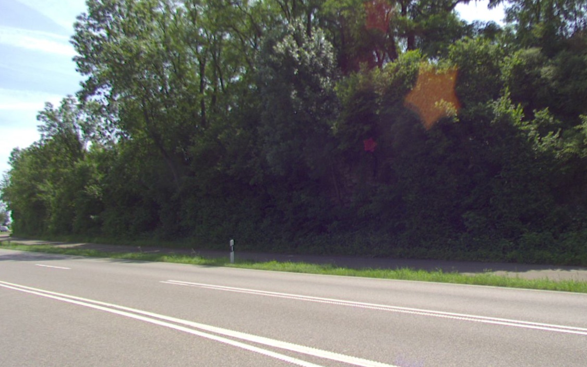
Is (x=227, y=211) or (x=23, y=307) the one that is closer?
(x=23, y=307)

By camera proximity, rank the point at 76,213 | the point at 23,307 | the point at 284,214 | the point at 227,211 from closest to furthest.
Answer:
the point at 23,307
the point at 284,214
the point at 227,211
the point at 76,213

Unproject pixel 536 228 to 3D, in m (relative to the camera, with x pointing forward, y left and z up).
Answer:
(19.56, -9.61, -1.70)

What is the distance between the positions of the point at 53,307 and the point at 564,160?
1734cm

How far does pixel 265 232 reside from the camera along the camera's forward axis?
103ft

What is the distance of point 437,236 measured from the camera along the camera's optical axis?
22.4 metres

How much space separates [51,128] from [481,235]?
174ft

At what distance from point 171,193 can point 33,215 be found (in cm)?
5161

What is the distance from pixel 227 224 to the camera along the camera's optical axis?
3502 cm

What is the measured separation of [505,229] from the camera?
20.2m

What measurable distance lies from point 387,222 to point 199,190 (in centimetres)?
1906

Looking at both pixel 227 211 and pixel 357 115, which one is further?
pixel 227 211

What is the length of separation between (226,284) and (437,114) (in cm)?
1092

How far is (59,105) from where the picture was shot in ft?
200

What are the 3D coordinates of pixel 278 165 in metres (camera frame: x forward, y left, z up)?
(27.78, 0.69, 0.91)

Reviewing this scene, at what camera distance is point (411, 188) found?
22.7 meters

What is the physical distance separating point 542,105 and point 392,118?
21.8 feet

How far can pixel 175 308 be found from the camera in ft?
33.1

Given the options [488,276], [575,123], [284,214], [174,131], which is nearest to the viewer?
[488,276]

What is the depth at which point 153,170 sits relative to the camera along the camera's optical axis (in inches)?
1647

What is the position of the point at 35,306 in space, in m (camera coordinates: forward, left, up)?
(11.03, 5.10, -2.41)

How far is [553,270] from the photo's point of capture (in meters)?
16.4
